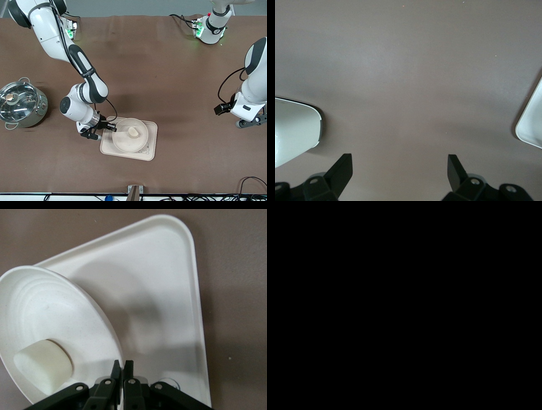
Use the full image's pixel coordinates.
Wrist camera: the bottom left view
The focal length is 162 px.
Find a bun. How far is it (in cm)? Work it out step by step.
Position in the image: (44, 365)
Edges: (27, 346), (63, 383)
Size in the image = √((63 − 27)² + (383 − 346)²) = 52 px
Actual size ≈ 6.2 cm
Distance = focal length × actual size / size in the image = 162 × 6.2 / 52 = 19.3 cm
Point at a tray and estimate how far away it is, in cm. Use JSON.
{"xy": [167, 292], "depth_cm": 15.3}
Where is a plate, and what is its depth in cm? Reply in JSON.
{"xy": [50, 318], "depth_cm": 19.7}
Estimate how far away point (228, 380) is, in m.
0.141
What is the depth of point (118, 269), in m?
0.176
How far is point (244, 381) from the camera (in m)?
0.135
